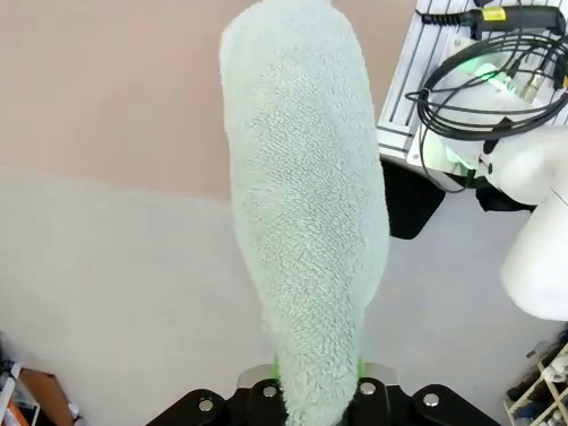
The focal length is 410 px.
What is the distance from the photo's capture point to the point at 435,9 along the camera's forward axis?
56.2 centimetres

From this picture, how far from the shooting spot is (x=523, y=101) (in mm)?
536

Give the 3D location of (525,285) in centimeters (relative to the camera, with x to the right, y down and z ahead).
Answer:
(25.6, 7.5, 37.7)

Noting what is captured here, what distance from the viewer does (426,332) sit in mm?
2114

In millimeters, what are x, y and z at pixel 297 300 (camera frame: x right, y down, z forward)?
(4, 26, 121)

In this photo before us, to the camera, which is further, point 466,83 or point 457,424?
point 466,83

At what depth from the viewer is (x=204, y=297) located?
5.924 feet

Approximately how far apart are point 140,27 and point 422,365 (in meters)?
2.413

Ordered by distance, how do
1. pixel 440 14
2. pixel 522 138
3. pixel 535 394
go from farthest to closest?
pixel 535 394 > pixel 440 14 > pixel 522 138

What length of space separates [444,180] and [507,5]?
3.572 feet

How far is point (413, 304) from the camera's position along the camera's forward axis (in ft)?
6.494

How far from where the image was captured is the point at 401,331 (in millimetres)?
2090

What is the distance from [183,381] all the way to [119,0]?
216.2 cm

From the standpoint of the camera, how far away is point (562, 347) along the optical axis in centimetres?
232.7

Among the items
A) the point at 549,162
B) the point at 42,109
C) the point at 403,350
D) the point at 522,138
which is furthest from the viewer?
the point at 403,350

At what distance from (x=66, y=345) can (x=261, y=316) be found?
114.5 cm

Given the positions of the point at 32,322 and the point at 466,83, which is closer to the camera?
the point at 466,83

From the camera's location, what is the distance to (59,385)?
219.5cm

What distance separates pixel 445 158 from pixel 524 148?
0.829 feet

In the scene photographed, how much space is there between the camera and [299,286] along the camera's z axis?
123 mm

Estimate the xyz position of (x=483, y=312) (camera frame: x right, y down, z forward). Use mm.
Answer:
(1114, 550, 2055)

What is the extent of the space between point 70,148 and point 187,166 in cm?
17.0

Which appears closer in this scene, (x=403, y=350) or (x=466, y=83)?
(x=466, y=83)
